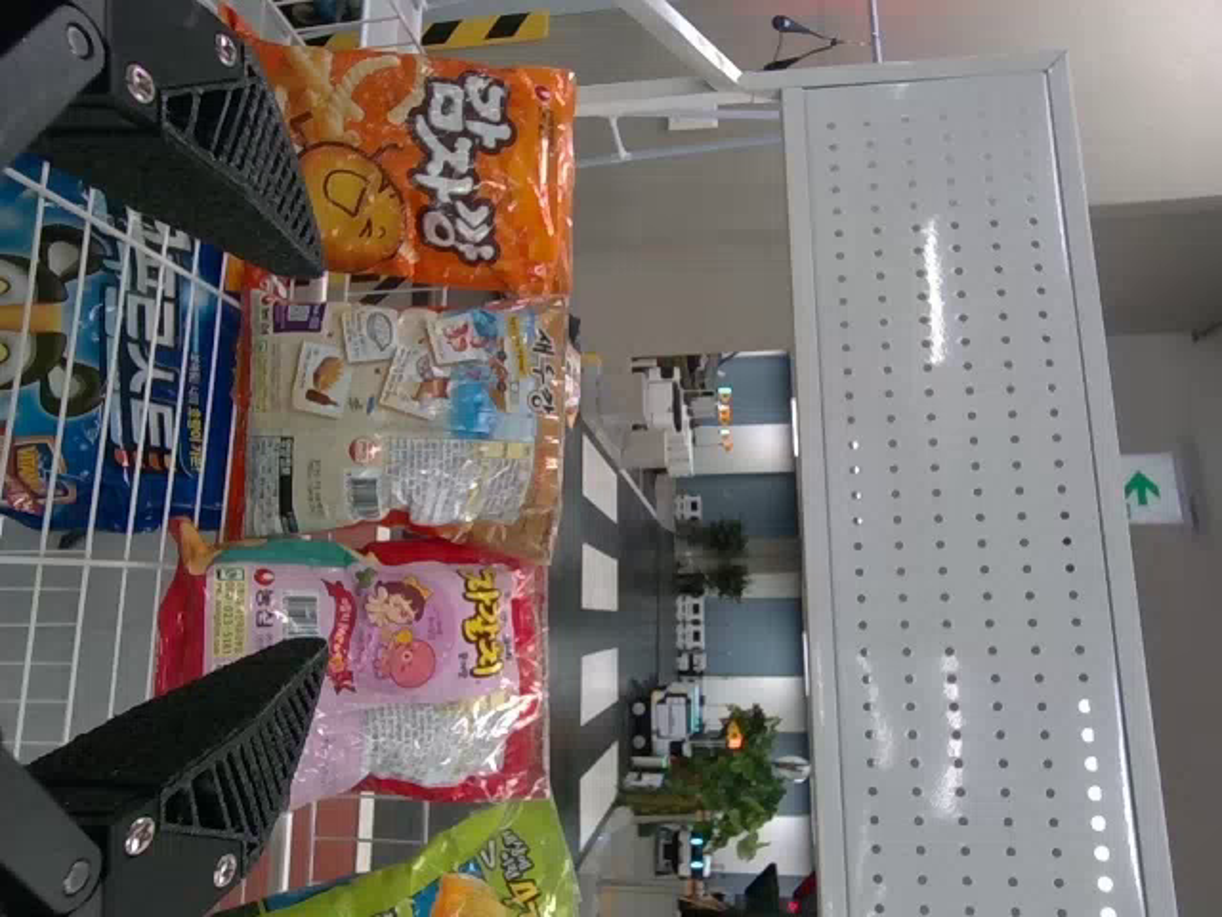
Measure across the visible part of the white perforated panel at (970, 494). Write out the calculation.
True size ≈ 19.4 cm
Edge pixels: (801, 510), (1120, 480)
Size in pixels = √((1120 − 801)² + (510 − 480)²) = 320 px
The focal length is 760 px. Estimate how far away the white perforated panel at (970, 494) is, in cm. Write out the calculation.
Depth = focal length × true size / size in pixels = 760 × 19.4 / 320 = 46.1 cm
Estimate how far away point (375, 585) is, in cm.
41.7
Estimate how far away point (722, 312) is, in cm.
216.5
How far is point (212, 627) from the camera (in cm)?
36.8
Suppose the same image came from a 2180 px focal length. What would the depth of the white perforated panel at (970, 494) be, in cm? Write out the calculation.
Depth = focal length × true size / size in pixels = 2180 × 19.4 / 320 = 132.2 cm
